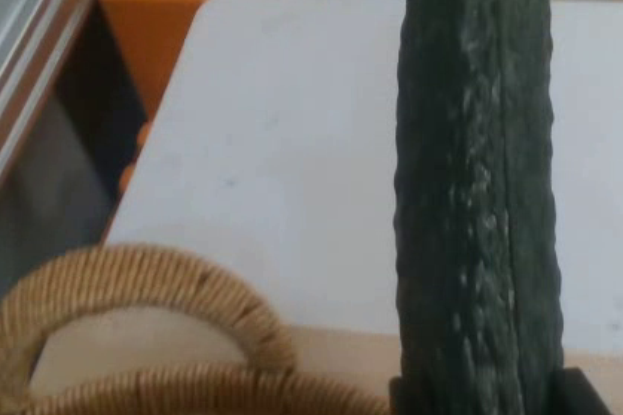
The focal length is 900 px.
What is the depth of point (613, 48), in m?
0.513
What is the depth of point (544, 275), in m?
0.168
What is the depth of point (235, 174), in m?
0.484
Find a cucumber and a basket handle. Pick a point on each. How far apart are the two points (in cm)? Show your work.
Cucumber: pixel (476, 232), depth ≈ 15.7 cm
Basket handle: pixel (125, 299), depth ≈ 28.9 cm
Offset in the image plane ≈ 9.2 cm
Depth offset = 28.9 - 15.7 = 13.2 cm
Total distance = sqrt(offset in the image plane^2 + depth offset^2) = sqrt(9.2^2 + 13.2^2) = 16.1 cm
